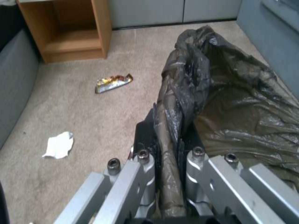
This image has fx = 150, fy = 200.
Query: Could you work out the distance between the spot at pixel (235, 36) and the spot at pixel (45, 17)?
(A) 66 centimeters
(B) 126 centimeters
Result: B
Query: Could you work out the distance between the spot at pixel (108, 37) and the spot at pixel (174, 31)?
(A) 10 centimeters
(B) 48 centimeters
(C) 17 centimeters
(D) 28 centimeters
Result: B
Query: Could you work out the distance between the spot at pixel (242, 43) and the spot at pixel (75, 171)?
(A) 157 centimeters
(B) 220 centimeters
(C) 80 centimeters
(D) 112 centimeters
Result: D
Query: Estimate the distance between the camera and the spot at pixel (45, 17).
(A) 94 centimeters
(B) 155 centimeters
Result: A
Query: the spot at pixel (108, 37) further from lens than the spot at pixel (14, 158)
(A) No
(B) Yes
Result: B
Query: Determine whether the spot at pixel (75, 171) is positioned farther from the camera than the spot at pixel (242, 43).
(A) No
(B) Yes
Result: A
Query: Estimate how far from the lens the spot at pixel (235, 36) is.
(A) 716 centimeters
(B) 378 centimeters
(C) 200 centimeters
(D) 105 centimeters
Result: D
